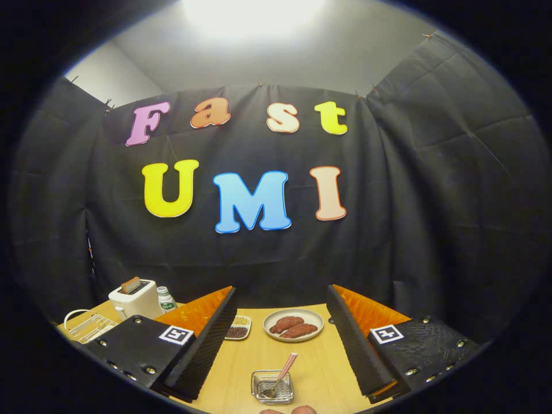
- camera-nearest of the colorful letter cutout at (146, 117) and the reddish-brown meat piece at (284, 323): the reddish-brown meat piece
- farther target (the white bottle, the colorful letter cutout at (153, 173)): the colorful letter cutout
